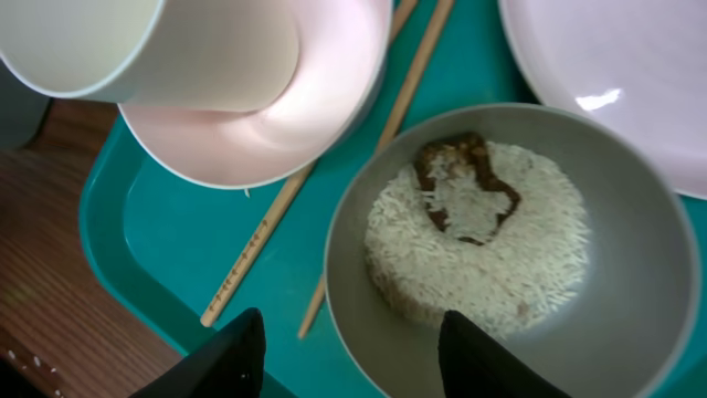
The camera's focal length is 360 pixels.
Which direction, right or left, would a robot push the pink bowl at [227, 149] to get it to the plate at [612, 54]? Right.
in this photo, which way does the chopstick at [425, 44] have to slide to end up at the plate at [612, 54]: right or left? Right.
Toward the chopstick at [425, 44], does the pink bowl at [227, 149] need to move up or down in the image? Up.
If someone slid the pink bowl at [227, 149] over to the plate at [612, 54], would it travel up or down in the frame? Up.
